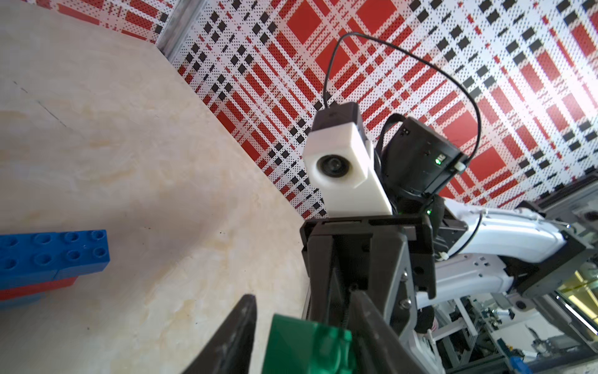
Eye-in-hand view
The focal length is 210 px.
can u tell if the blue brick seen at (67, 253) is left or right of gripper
left
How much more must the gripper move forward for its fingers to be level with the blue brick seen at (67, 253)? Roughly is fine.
7 cm
